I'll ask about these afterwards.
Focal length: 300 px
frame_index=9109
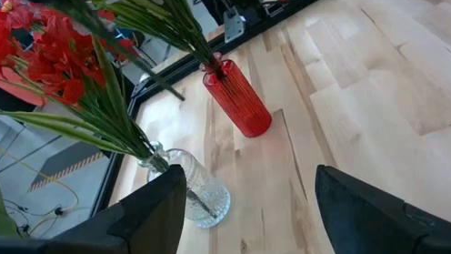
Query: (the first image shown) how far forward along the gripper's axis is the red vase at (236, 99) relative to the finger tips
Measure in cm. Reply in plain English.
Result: Approximately 29.7cm.
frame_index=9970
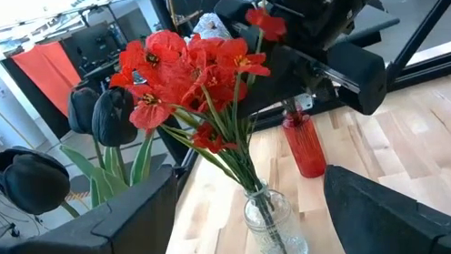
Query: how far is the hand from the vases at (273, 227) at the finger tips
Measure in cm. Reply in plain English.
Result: 26.6cm.
